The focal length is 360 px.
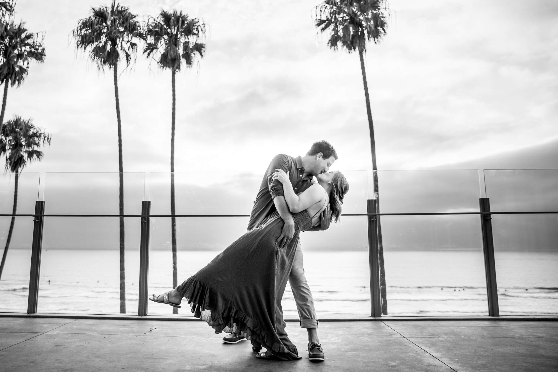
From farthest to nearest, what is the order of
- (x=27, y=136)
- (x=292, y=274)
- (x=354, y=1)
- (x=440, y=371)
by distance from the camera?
(x=27, y=136) → (x=354, y=1) → (x=292, y=274) → (x=440, y=371)

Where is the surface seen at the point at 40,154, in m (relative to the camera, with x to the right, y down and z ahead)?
(-12.32, -1.62, 18.75)

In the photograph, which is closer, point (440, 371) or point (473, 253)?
point (440, 371)

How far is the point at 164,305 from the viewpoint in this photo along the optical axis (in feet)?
16.9

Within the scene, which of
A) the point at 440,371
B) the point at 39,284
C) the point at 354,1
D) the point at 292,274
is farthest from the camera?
the point at 354,1

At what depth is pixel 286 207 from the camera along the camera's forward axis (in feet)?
9.18

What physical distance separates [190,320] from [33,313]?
7.33 feet

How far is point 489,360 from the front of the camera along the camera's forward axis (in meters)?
2.82

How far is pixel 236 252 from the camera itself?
275cm

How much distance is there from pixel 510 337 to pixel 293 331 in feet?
7.21

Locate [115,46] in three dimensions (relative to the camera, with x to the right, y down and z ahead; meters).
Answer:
(-5.49, -4.70, 12.19)

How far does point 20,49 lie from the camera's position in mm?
14023

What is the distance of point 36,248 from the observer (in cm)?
513

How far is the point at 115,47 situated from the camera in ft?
40.0

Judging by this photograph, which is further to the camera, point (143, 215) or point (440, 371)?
point (143, 215)

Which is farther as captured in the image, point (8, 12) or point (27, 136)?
point (27, 136)

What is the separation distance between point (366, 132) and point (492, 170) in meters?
25.3

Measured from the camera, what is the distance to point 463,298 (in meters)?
5.13

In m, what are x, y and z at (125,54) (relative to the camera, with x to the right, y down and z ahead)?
(-5.25, -4.50, 12.44)

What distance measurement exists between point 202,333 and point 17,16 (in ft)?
51.2

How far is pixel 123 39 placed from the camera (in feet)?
40.1

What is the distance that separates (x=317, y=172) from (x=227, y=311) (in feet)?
4.35

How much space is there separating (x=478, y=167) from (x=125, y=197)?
2623cm
